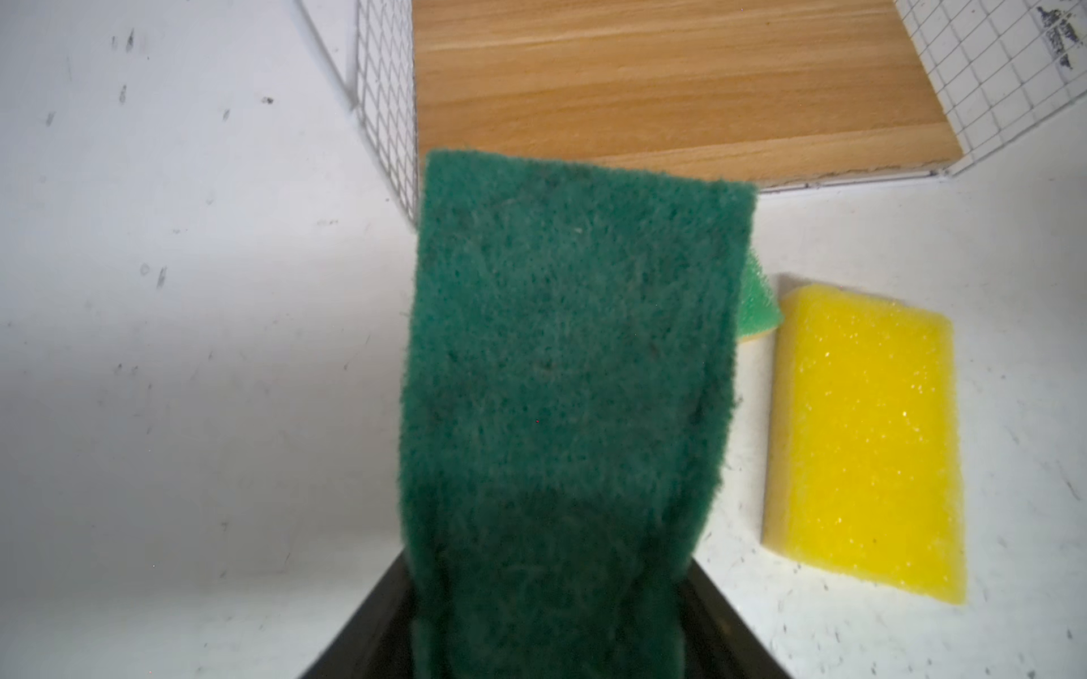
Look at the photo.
### Depth reading at the dark green sponge seen at (x=571, y=352)?
1: 15.6 cm
2: 31.7 cm
3: 64.4 cm
4: 7.7 cm
4: 7.7 cm

### Please estimate the real-world length of the yellow sponge seen at (x=862, y=515), taking its longest visible dimension.
1: 8.1 cm
2: 4.0 cm
3: 5.7 cm
4: 11.4 cm
4: 11.4 cm

### What's the camera's distance to the yellow sponge seen at (x=862, y=515)?
1: 32.8 cm
2: 68.5 cm
3: 143.3 cm
4: 15.7 cm
4: 15.7 cm

